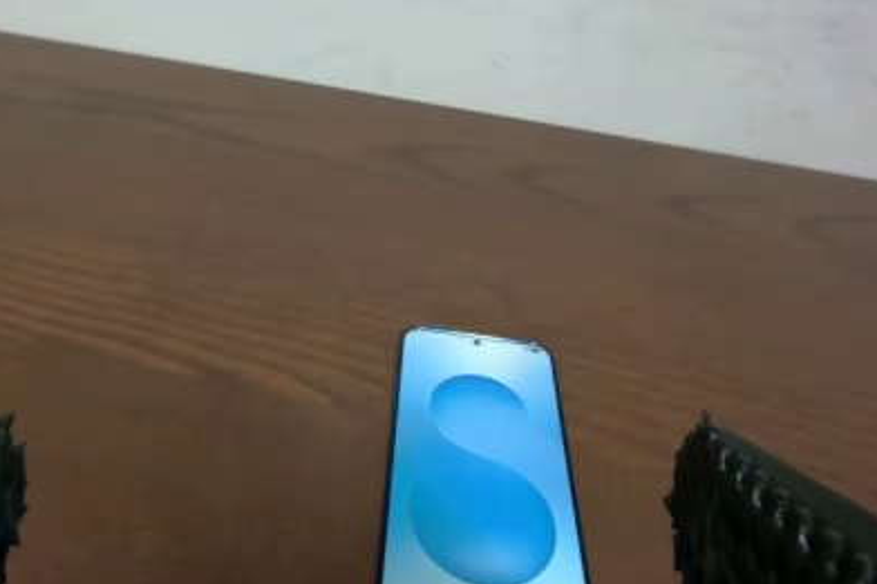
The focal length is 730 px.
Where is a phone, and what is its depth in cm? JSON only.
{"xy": [479, 542], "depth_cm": 26.4}
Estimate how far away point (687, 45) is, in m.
0.56
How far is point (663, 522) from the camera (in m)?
0.29
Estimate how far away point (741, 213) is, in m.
0.51
